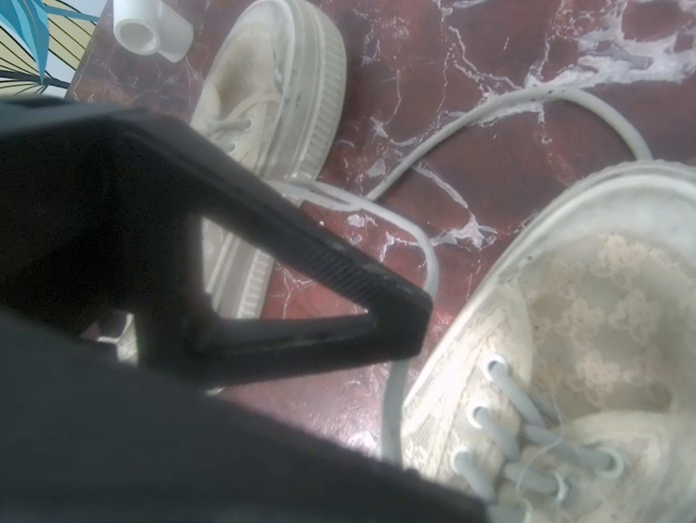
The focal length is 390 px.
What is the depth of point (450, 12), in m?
0.230
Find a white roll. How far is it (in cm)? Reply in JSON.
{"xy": [148, 27], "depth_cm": 32.6}
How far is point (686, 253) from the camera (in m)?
0.113
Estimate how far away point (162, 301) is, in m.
0.093
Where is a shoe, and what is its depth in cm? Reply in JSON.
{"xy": [590, 399], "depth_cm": 13.0}
